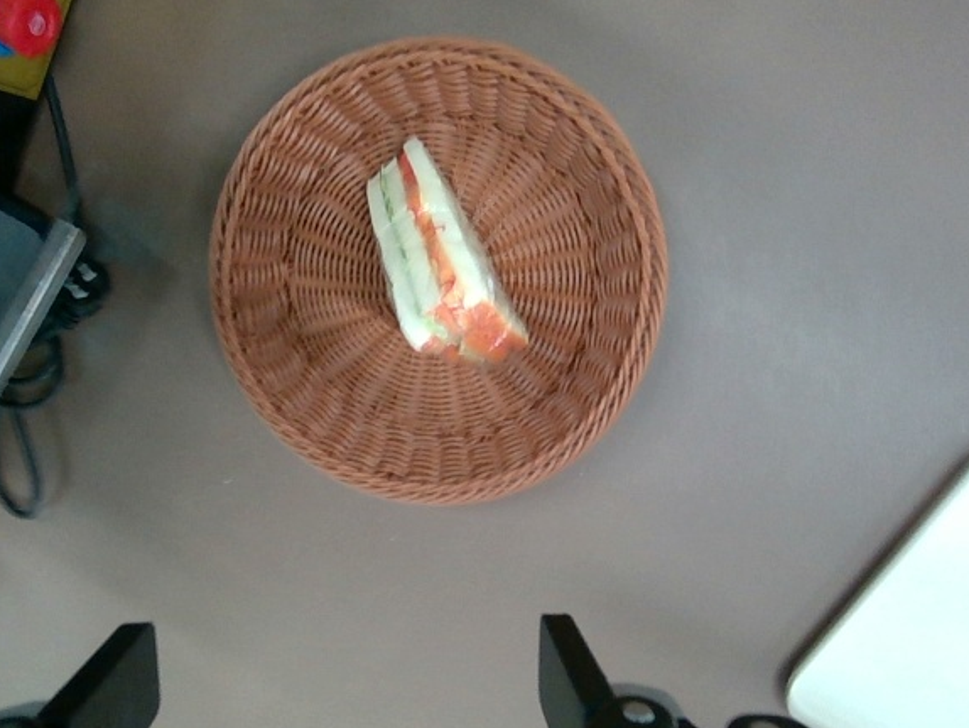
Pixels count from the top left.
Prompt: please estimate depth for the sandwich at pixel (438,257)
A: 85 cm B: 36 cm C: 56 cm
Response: B

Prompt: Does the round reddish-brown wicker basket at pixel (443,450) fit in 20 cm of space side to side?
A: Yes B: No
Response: B

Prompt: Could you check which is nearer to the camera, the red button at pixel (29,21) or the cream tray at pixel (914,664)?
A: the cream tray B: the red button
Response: B

